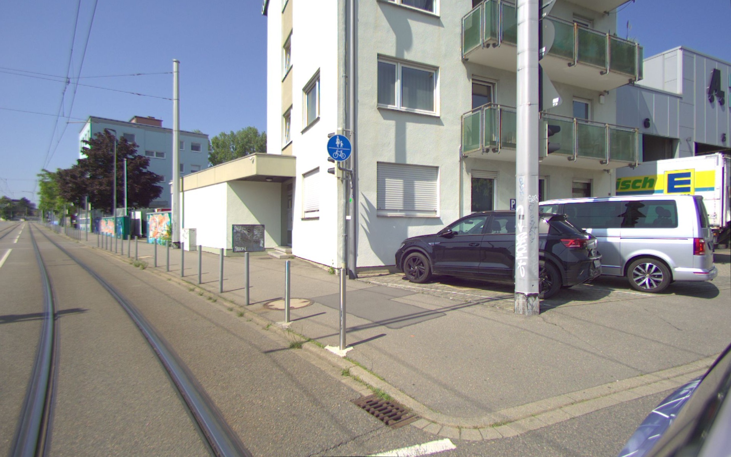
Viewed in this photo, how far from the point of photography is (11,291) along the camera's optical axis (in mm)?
8148

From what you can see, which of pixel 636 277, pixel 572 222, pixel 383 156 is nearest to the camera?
pixel 572 222

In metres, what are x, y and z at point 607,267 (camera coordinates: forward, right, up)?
(8.10, 5.28, -0.88)

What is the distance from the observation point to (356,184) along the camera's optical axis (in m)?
9.69

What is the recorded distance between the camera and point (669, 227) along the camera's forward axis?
733 centimetres

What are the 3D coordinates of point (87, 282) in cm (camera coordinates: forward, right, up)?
(947, -683, -141)

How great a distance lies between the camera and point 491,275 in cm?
728

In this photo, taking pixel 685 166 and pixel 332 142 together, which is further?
pixel 685 166

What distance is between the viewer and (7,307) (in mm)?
6598

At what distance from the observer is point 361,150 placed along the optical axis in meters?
9.72

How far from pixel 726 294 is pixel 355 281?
7434mm

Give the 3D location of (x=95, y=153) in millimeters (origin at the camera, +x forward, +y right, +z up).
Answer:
(41338, -28952, 7436)

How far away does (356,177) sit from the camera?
9713 mm

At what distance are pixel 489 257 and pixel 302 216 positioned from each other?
6.97 m

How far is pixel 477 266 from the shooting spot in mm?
7398

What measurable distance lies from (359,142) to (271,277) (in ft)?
13.0

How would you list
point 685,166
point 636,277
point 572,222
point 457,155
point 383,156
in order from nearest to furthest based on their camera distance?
point 572,222
point 636,277
point 383,156
point 457,155
point 685,166

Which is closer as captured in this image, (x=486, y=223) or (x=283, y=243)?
(x=486, y=223)

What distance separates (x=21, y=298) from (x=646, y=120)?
20.2 metres

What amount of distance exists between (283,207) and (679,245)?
1258 centimetres

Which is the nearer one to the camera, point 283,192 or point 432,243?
point 432,243

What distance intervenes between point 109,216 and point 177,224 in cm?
2786

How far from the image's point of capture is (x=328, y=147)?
333 inches
